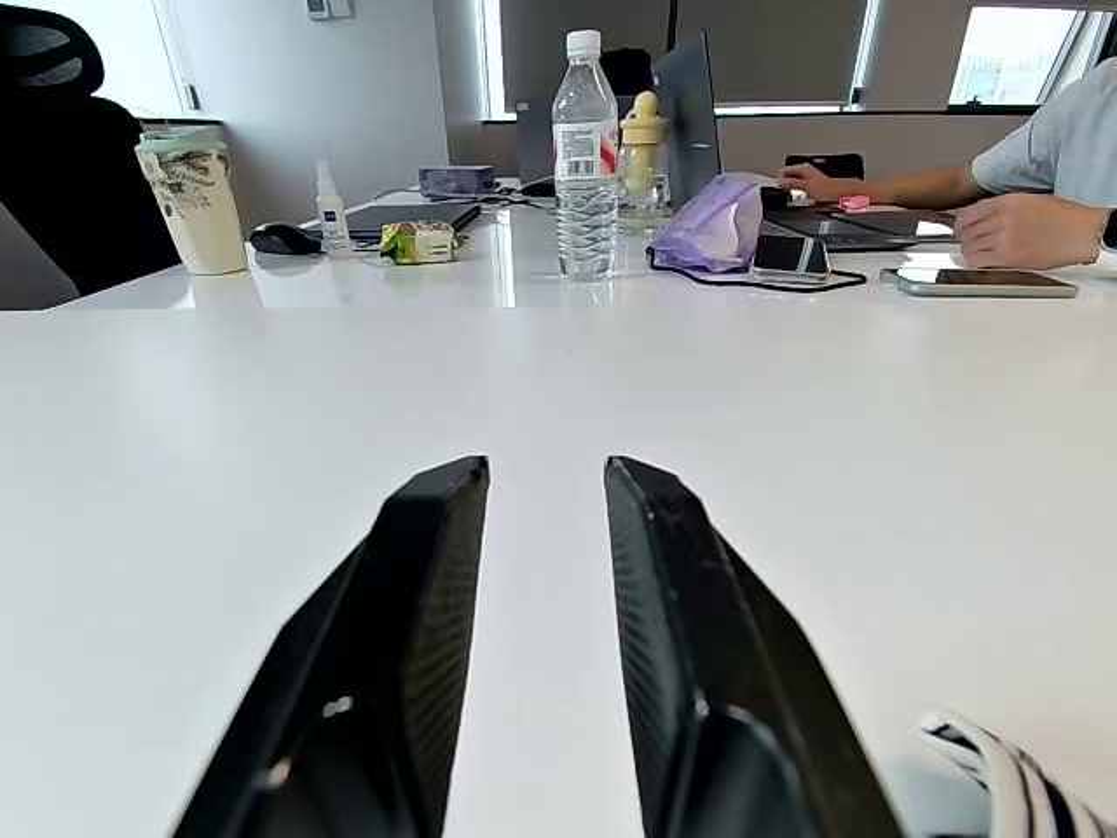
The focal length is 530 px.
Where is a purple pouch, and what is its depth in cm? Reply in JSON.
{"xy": [711, 236], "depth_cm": 58.7}
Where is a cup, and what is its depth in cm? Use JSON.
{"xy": [184, 164], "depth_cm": 55.9}
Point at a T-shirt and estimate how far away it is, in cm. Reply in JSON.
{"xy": [1065, 152], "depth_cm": 84.5}
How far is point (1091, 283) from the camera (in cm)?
54.2
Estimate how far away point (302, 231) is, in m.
0.763
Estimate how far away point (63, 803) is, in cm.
13.6
